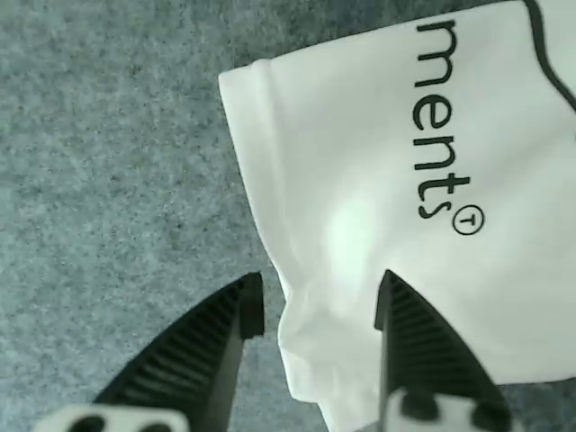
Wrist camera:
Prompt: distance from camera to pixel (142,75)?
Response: Approximately 16.9 cm

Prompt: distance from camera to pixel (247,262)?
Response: Approximately 19.7 cm

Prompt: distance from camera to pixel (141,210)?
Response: Approximately 18.9 cm

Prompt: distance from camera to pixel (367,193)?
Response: Approximately 17.1 cm

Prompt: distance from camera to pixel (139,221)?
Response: Approximately 19.1 cm

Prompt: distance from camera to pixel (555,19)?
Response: Approximately 15.0 cm

